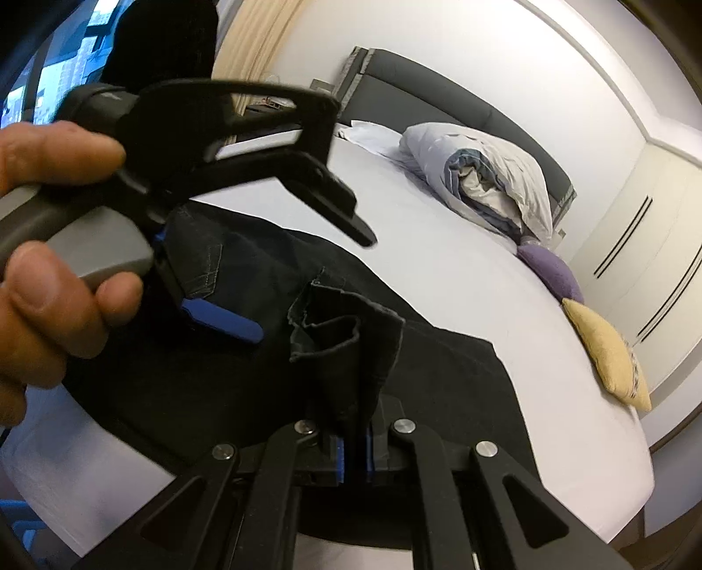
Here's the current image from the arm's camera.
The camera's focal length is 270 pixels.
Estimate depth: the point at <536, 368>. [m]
0.382 m

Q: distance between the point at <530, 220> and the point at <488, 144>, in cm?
43.9 cm

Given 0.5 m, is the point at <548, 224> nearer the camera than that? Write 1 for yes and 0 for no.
0

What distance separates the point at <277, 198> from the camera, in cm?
38.9 cm

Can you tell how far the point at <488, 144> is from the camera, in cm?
94.9 cm

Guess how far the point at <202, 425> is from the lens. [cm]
12.7 cm

